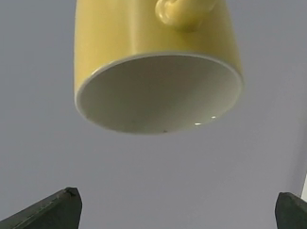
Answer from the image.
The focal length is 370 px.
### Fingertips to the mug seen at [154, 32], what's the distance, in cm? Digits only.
6.6

